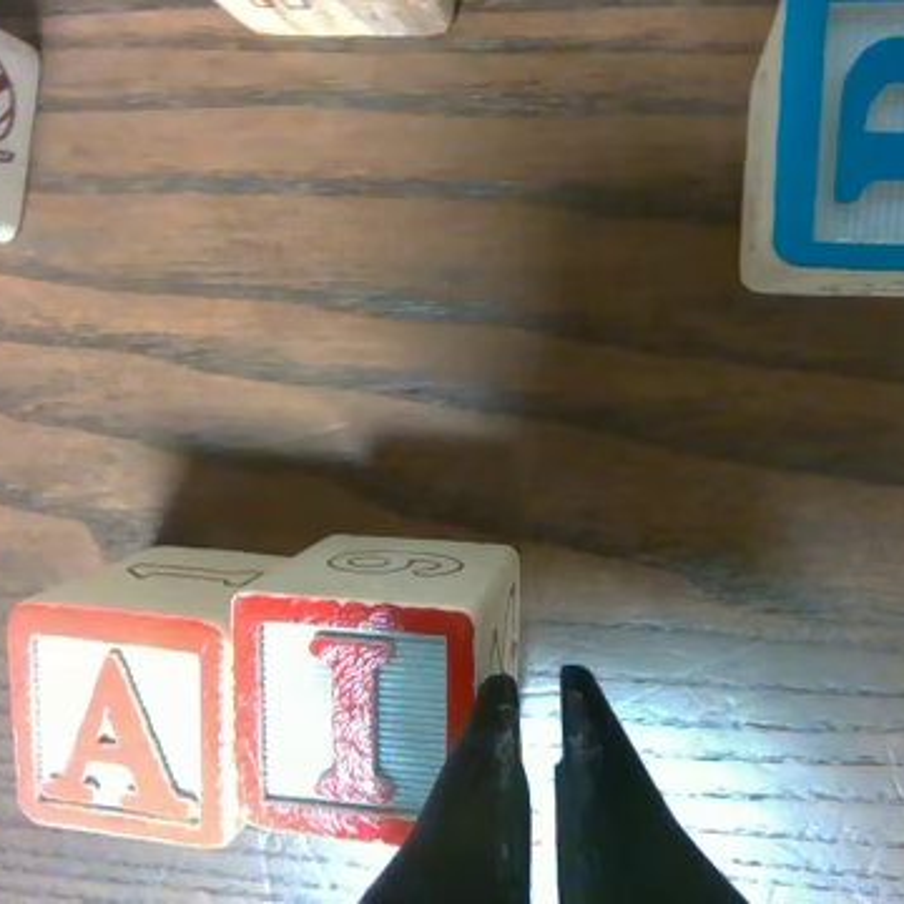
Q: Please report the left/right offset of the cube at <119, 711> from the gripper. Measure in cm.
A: 4.8 centimeters to the left
